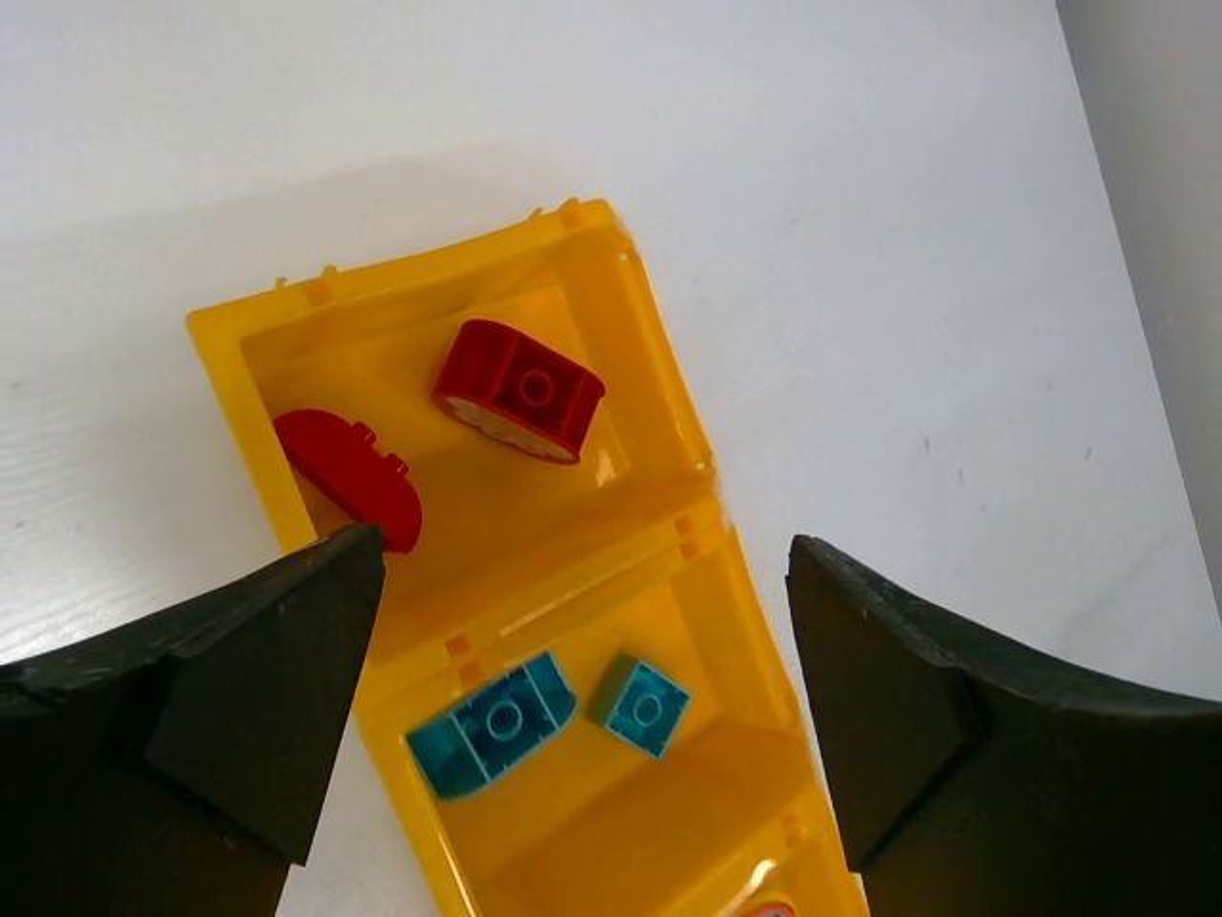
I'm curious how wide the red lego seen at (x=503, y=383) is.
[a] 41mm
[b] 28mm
[a] 41mm
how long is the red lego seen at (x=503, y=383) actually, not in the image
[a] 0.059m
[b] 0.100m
[a] 0.059m
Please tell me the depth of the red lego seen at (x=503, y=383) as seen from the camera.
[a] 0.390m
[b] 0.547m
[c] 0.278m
[c] 0.278m
